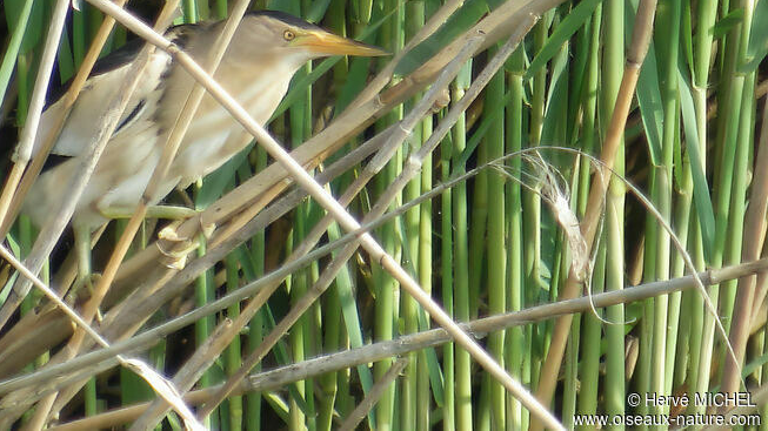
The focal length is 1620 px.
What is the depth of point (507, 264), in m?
0.667
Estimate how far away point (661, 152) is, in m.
0.648
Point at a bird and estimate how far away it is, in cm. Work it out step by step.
Pixel: (161, 109)
Edges: (24, 208), (316, 25)
Size in the image = sqrt((316 - 24)**2 + (208 - 25)**2) = 345 px
True size ~ 15.5 cm
Depth = focal length * true size / size in the image = 1620 * 15.5 / 345 = 72.8 cm
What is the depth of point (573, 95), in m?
0.677
